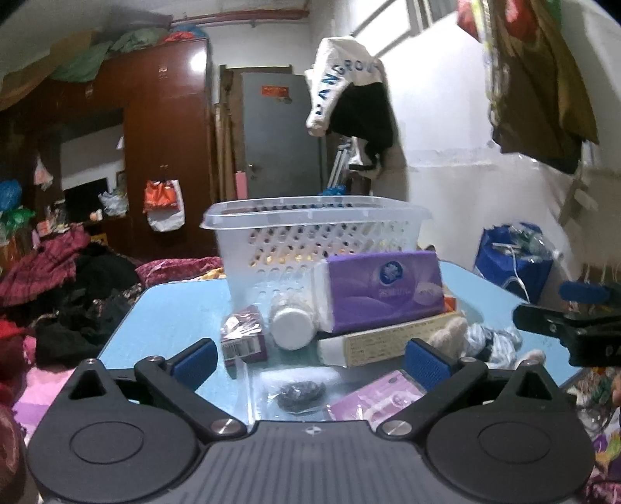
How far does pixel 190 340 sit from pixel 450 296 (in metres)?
0.301

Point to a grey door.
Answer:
(280, 135)

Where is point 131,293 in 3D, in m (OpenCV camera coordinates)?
(-0.806, 0.085, 1.125)

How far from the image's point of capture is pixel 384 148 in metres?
1.440

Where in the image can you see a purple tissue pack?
[384, 294]

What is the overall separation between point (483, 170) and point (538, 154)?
0.396 metres

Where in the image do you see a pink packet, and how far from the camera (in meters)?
(380, 395), 0.176 meters

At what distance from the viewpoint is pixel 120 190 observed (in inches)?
91.74

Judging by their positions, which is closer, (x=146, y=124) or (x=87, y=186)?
(x=146, y=124)

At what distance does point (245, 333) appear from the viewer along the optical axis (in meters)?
0.254

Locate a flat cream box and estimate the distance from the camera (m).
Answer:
[388,341], 0.210 m

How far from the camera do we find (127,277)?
1.166m

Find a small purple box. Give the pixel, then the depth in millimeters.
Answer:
(243, 337), 252 millimeters

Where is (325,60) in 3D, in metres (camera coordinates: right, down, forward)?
(0.073, -1.062, 1.144)

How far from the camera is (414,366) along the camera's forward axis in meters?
0.132

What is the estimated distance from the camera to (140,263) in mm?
1351

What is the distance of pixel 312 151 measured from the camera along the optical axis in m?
2.726

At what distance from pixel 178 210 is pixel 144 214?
0.339 metres

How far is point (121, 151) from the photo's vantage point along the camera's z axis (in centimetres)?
233.5

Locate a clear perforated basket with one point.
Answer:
[310, 232]

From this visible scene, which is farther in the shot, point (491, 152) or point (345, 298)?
point (491, 152)

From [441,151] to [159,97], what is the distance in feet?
7.502

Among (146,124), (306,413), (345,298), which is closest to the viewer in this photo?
(306,413)
